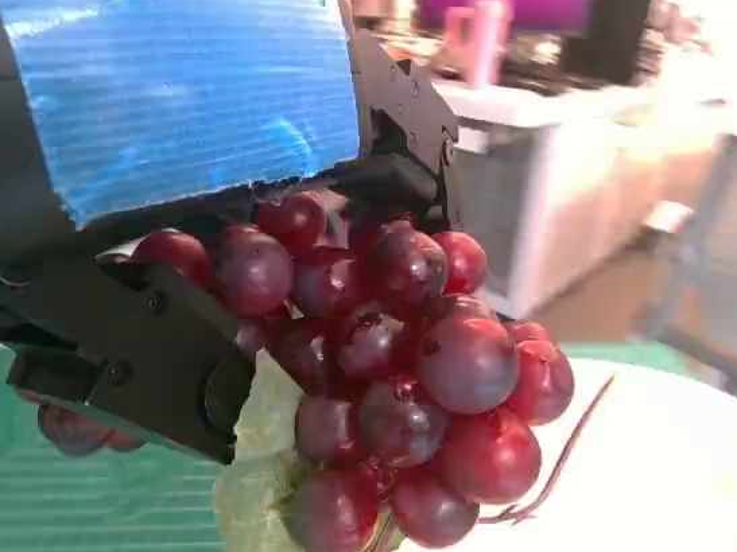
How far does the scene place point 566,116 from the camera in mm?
1832

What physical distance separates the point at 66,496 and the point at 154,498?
0.148ft

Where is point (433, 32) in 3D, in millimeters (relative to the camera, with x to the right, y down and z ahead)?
(289, -1087, 2359)

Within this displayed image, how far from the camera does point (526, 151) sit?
1.885 m

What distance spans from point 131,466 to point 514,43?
2372 millimetres

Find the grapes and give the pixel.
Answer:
[400,384]

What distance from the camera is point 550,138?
1.821m

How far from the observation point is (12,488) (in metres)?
0.271

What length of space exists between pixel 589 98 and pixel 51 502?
209.2 cm

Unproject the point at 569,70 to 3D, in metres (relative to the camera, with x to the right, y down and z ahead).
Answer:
(0.867, -0.888, 2.280)

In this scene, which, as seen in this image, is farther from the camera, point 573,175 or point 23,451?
point 573,175

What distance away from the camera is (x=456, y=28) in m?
2.044

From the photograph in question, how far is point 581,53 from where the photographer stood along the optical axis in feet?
7.320

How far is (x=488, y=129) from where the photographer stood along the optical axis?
185.3cm

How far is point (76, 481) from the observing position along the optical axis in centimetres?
27.8

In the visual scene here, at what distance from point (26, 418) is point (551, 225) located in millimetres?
1996
